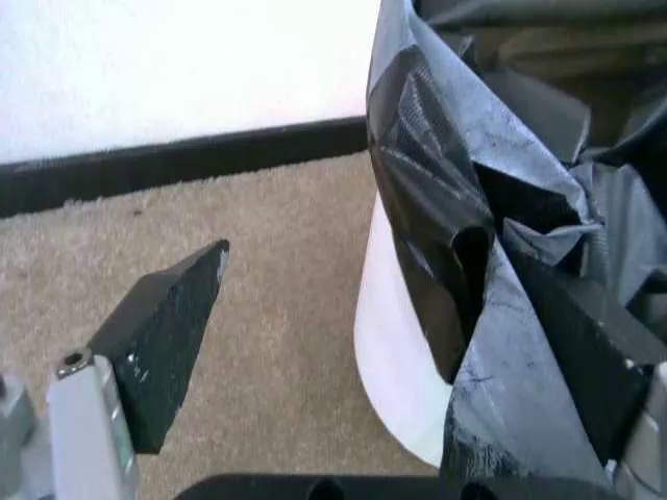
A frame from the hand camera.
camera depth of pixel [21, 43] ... 32 centimeters.
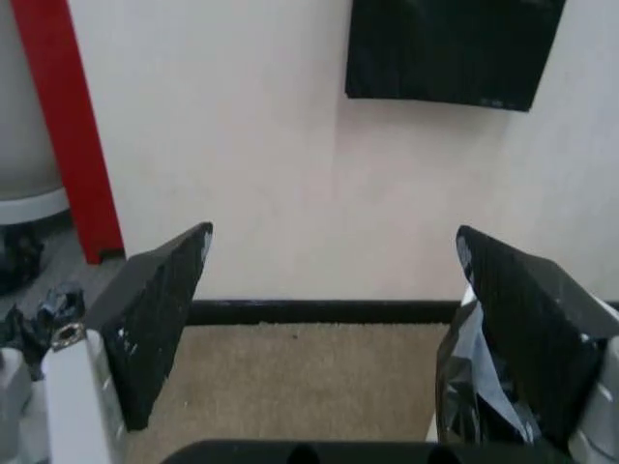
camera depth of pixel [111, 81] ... 47 centimeters.
